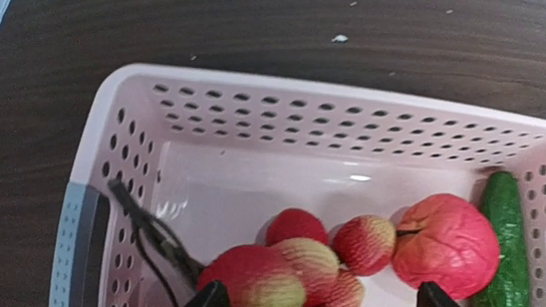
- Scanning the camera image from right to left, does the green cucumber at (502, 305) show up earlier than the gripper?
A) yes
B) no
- A)
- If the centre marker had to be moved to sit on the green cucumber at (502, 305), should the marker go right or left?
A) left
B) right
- B)
